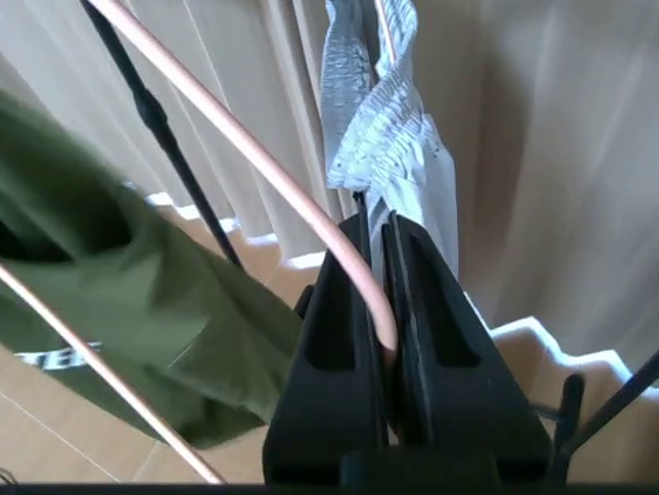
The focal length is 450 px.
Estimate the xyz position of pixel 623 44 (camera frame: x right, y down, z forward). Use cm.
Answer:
(36.3, -25.0, 53.0)

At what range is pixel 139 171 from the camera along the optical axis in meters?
1.275

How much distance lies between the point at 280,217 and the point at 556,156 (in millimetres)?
683

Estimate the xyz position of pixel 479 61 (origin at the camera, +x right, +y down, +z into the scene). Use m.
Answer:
(0.213, -0.263, 0.619)

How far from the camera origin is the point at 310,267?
4.427ft

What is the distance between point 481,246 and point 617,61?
18.96 inches

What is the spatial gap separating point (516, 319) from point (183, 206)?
102.9cm

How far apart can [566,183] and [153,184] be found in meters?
1.093

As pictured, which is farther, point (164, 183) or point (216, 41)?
point (164, 183)

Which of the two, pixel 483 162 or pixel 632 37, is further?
pixel 483 162

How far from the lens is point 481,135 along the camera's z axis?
0.724 metres

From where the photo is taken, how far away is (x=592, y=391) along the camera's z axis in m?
1.053

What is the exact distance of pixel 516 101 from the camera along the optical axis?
0.649 meters

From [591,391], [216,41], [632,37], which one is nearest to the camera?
[632,37]

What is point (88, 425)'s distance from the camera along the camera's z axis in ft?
4.058

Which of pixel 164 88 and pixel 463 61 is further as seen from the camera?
pixel 164 88

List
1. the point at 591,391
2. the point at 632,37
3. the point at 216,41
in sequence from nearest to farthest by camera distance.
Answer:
the point at 632,37 → the point at 216,41 → the point at 591,391

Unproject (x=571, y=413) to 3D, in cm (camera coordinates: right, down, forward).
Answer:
(55.4, 37.9, 98.9)

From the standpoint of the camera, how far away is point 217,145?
1059mm

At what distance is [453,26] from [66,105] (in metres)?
0.962

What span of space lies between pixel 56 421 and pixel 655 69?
5.101ft

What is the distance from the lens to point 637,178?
0.683 m

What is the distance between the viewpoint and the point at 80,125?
1.166m
